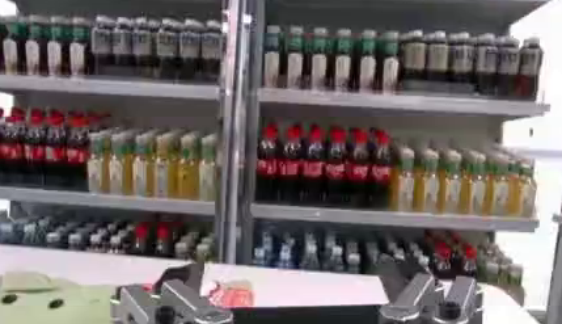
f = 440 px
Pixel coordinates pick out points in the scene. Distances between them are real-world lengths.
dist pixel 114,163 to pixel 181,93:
31cm
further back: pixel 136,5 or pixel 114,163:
pixel 136,5
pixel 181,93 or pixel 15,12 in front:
pixel 181,93
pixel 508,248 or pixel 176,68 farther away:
pixel 508,248
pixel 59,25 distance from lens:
140cm
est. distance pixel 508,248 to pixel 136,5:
176cm
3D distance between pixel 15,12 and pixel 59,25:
70cm
